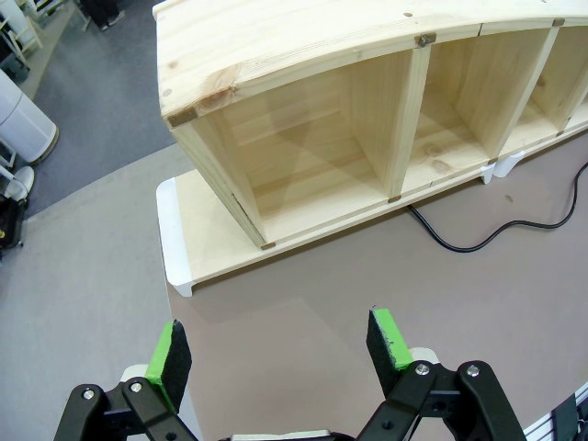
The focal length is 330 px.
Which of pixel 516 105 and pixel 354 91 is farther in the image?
pixel 354 91

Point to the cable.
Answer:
(472, 249)

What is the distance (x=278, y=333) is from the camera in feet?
1.544

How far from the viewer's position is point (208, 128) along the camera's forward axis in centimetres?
29.2

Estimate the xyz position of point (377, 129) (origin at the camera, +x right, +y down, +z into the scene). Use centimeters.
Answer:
(10.7, -12.3, 40.6)

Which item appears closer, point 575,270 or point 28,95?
point 575,270

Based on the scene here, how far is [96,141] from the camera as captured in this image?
4.994 feet

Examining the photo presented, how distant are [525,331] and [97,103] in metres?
2.179

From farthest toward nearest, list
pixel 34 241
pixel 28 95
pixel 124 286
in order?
pixel 28 95 → pixel 34 241 → pixel 124 286

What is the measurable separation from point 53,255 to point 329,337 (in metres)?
1.387

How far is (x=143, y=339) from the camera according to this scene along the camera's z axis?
103.5 centimetres

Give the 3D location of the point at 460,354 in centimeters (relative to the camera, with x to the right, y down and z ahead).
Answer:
(24.0, 18.5, 41.3)

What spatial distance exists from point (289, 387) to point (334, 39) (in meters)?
0.430

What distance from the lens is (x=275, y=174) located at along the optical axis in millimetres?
500

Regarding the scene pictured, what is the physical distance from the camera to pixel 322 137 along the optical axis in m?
0.514

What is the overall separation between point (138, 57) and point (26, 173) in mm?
1014

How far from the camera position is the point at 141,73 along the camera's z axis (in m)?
1.702

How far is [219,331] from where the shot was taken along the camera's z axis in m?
0.486
